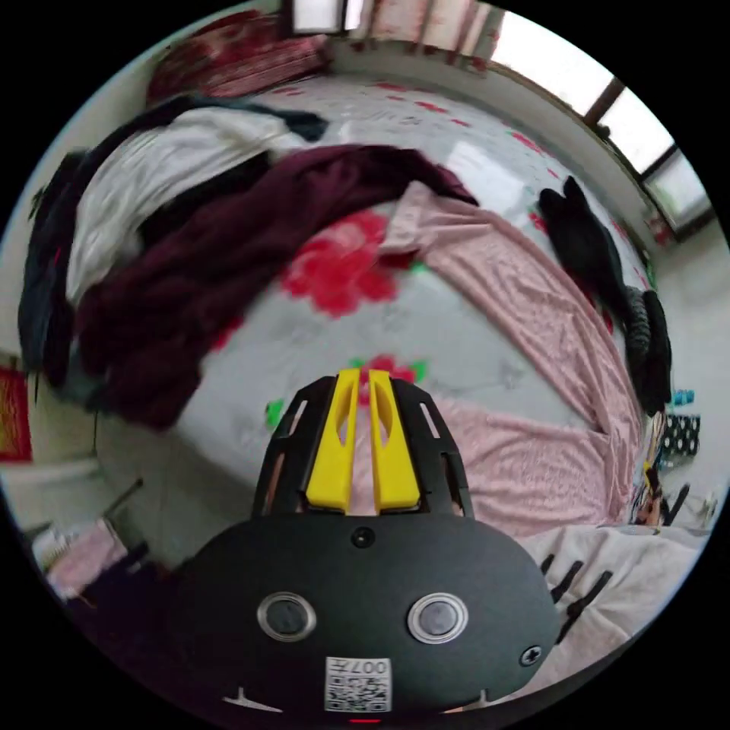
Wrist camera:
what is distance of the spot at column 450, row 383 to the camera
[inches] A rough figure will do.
Roughly 10 in from the viewpoint.
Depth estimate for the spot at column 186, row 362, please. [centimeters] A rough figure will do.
Looks like 19 cm.
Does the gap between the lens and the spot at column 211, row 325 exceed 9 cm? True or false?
True
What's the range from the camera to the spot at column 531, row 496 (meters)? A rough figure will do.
0.26 m.
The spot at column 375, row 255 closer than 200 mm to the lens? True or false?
False
